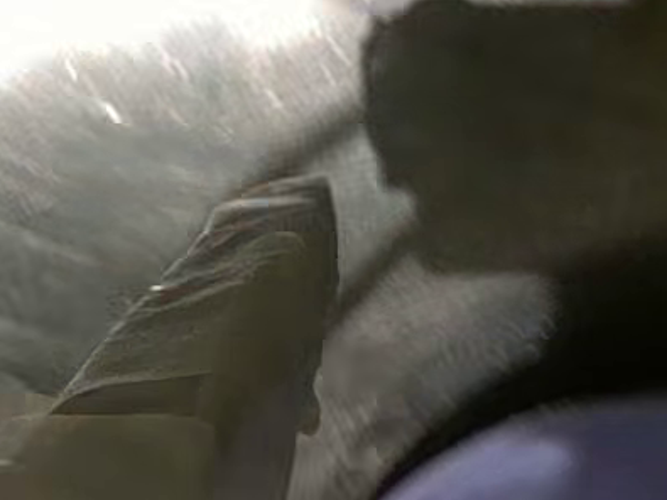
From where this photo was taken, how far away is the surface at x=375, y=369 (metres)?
It's 0.241 metres away.
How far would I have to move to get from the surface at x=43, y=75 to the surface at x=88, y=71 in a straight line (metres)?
About 0.008 metres, straight-line.
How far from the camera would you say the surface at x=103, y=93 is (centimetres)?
It's 22.0 centimetres away.
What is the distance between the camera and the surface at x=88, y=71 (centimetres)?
It's roughly 21.8 centimetres from the lens.
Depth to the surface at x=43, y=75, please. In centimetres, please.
Its depth is about 21.8 centimetres.
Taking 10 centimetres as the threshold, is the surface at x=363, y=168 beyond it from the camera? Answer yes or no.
Yes
